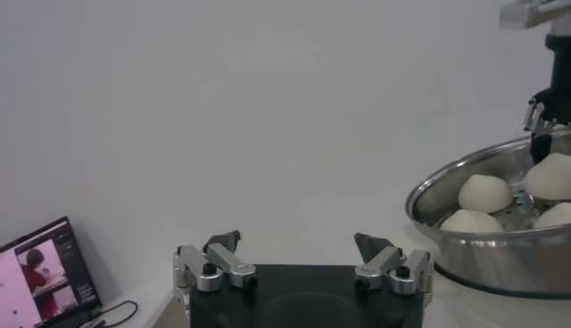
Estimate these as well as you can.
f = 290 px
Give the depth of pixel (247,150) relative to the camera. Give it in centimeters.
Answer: 72.8 centimetres
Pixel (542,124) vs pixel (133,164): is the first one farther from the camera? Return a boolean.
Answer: False
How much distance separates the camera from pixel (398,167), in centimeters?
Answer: 71.1 centimetres
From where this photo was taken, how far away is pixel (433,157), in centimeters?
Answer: 70.2 centimetres
